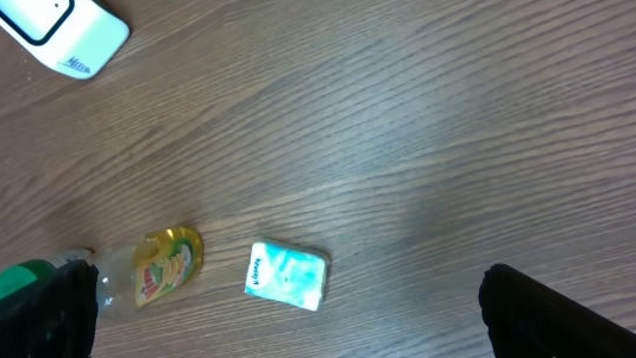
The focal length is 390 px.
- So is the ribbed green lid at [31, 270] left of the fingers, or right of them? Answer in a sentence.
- To bring the tool in line with the ribbed green lid at [31, 270], nudge it left.
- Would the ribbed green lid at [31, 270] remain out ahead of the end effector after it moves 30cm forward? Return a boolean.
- false
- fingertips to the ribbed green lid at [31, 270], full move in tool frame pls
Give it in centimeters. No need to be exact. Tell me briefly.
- Shift 26cm left, 20cm down and 21cm forward.
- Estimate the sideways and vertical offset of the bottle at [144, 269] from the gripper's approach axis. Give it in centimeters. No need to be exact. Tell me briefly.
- The gripper should go 13cm left and 16cm down.
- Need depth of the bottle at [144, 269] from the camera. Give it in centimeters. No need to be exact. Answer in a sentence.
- In this image, the depth of the bottle at [144, 269] is roughly 32cm.
